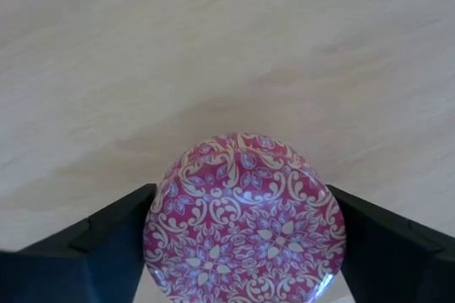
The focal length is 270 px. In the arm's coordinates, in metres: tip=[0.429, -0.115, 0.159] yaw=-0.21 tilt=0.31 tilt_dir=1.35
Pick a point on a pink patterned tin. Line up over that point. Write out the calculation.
Pink patterned tin: at (243, 220)
Spot straight below the gripper: (242, 196)
Offset right in the picture ≈ -0.003 m
Offset up in the picture ≈ 0.000 m
Picture right, in the arm's axes = (cos(yaw), sin(yaw)) = (cos(-0.21), sin(-0.21)) = (0.978, -0.208)
Picture up, in the arm's axes = (-sin(yaw), cos(yaw)) = (0.208, 0.978)
Move = offset right * picture right + offset up * picture up = -0.003 * (0.978, -0.208) + 0.000 * (0.208, 0.978) = (-0.003, 0.001) m
Target = tip + move = (0.429, -0.115) + (-0.003, 0.001) = (0.426, -0.114) m
Length of the move = sqrt((-0.003)^2 + 0.001^2) = 0.003 m
Lined up before moving (within 0.02 m)? 0.003 < 0.02, so yes
